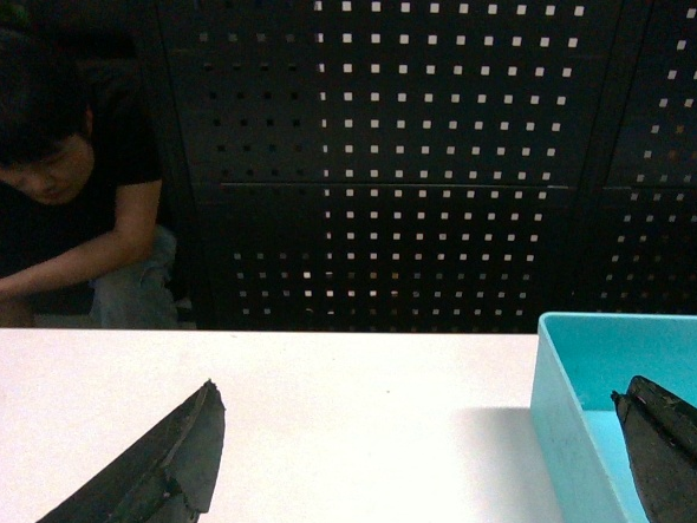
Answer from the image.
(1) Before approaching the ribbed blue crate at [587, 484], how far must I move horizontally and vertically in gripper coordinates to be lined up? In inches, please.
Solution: Right 5 in; down 7 in.
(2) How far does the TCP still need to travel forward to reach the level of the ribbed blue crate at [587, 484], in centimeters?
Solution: 12 cm.
